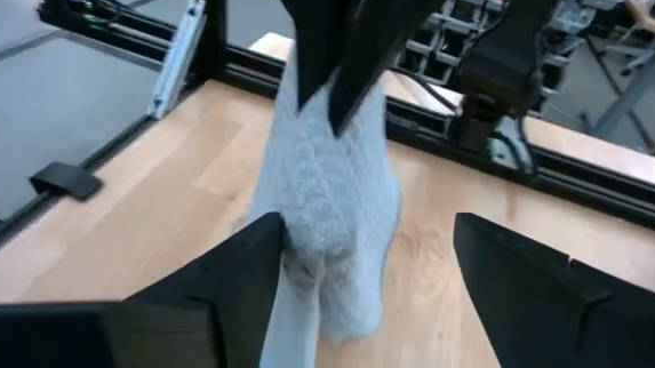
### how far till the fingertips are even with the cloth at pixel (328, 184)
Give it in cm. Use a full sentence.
The forward distance from the fingertips along the gripper's axis to the cloth is 1.4 cm.

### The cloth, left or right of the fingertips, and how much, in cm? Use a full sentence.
The left/right displacement of the cloth relative to the tool tip is 1.3 cm to the left.

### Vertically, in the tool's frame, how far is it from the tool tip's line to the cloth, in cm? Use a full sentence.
On the wrist cam picture, the cloth is away from where the fingers aim, vertically, by 0.7 cm up.

